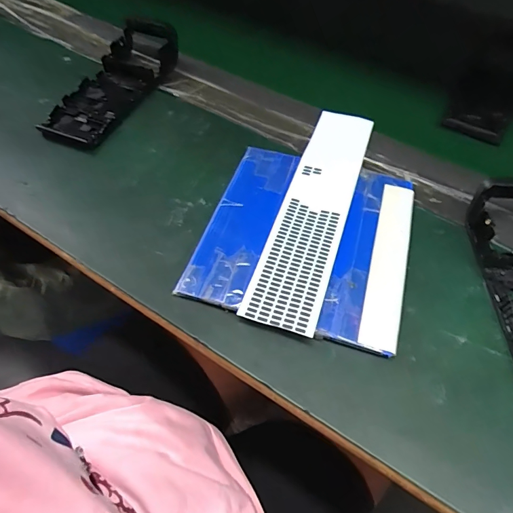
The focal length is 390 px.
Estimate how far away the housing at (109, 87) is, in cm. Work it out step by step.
Endpoints: (167, 23), (63, 144)
Real size ≈ 20.1 cm
Size in pixels = √((167 - 63)² + (144 - 23)²) = 160 px
Depth = focal length × real size / size in pixels = 390 × 20.1 / 160 = 49.0 cm
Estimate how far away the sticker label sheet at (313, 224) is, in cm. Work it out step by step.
Endpoints: (336, 113), (274, 327)
Real size ≈ 23.3 cm
Size in pixels = √((336 - 274)² + (327 - 113)²) = 223 px
Depth = focal length × real size / size in pixels = 390 × 23.3 / 223 = 40.7 cm
